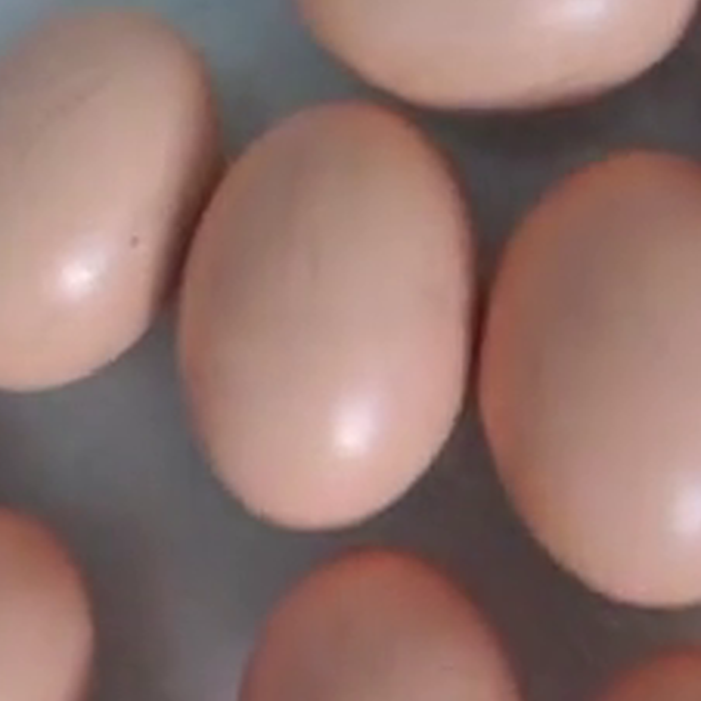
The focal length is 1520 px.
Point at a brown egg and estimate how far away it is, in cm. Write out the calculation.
Position in the image: (649, 361)
Endpoints: (615, 596), (683, 158)
Apparent size = √((683 − 615)² + (596 − 158)²) = 443 px
Real size ≈ 5.7 cm
Distance from the camera = focal length × real size ÷ apparent size = 1520 × 5.7 ÷ 443 = 19.6 cm
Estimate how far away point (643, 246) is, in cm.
18.8
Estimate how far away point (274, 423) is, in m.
0.202
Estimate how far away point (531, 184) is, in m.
0.234
